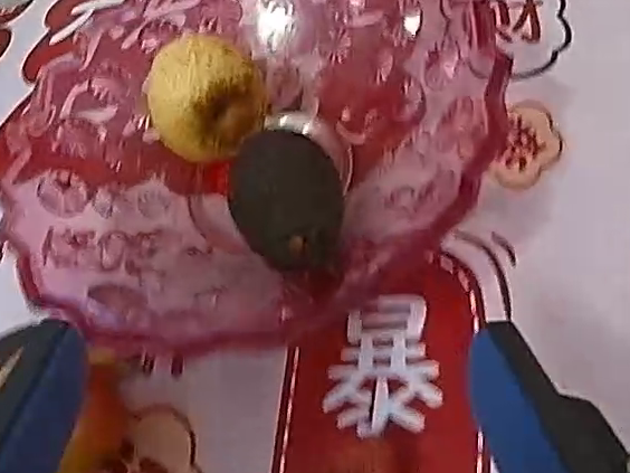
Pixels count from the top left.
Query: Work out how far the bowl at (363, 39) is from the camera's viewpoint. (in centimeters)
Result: Roughly 39.8 centimeters.
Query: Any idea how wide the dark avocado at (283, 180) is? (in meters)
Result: That'd be about 0.053 meters.
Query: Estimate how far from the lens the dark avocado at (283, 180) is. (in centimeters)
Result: It's about 31.4 centimeters away.
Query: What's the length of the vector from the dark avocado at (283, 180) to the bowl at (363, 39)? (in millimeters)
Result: Straight line: 125 millimeters.
